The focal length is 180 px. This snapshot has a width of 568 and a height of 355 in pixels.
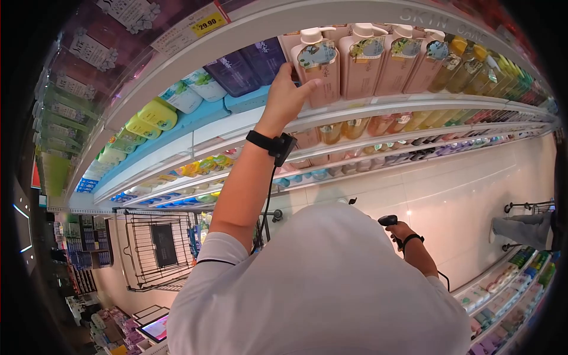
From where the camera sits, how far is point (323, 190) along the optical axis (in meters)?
1.411

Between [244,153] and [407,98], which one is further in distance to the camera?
[407,98]

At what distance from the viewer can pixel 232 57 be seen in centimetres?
27.4

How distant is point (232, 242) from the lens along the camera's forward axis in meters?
0.276

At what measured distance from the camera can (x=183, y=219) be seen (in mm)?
1062

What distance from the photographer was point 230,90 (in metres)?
0.376

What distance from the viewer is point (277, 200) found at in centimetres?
140.1

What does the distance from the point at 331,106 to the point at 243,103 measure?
22.0 centimetres

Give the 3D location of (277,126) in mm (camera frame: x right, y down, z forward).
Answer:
(-25, -103, 302)

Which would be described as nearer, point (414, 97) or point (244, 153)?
point (244, 153)

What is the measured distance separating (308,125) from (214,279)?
387 millimetres

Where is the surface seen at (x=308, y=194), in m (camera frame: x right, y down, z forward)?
(0.122, 0.068, 1.400)

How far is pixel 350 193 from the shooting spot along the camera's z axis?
4.511 feet

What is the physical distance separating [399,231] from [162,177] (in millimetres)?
1061

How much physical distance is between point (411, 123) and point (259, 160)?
60.3cm

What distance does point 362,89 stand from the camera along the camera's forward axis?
0.343 meters

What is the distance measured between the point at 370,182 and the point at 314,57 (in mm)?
1227

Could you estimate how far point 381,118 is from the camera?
1.734ft

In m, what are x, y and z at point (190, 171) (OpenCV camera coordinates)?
(-0.456, -0.065, 0.725)

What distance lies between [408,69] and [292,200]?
1.232 meters
